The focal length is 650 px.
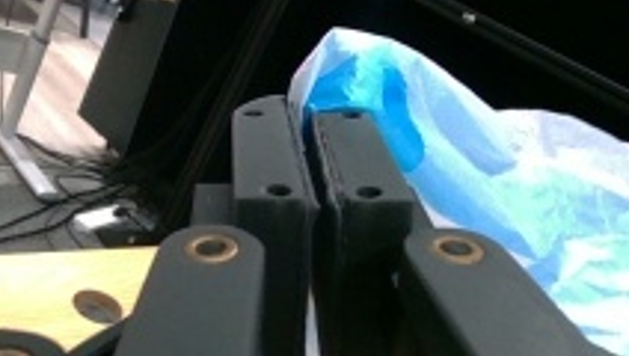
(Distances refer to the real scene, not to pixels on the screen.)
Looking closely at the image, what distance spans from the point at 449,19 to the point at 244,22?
551mm

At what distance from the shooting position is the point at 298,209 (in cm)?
8.6

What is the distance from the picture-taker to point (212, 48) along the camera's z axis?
1.864m

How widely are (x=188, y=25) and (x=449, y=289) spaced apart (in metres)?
1.814

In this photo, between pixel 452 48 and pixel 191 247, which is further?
pixel 452 48

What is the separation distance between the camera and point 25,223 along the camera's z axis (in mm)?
1762

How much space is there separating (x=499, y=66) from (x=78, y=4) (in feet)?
9.575

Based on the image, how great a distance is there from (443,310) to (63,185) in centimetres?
212.7

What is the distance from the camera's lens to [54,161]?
83.71 inches

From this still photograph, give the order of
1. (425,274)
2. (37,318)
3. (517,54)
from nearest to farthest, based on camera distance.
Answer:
(425,274)
(37,318)
(517,54)

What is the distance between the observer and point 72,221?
6.114 ft

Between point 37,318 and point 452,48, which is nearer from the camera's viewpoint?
point 37,318

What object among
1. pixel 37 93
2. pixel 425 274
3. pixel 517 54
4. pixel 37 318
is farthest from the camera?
pixel 37 93

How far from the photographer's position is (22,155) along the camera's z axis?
2007 mm

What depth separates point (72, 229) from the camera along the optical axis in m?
1.838

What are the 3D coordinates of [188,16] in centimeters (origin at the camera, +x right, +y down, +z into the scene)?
(-35.5, -45.3, 177.5)

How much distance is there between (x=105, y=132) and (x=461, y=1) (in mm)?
1277

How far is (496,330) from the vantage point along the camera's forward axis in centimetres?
6.6

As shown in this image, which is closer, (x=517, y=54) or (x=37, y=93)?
(x=517, y=54)

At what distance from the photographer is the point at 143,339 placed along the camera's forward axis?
61 mm

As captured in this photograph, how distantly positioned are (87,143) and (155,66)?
0.700m

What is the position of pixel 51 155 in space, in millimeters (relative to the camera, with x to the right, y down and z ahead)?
(-908, -77, 2151)

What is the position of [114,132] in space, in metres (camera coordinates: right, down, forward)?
(-0.666, -0.153, 2.087)
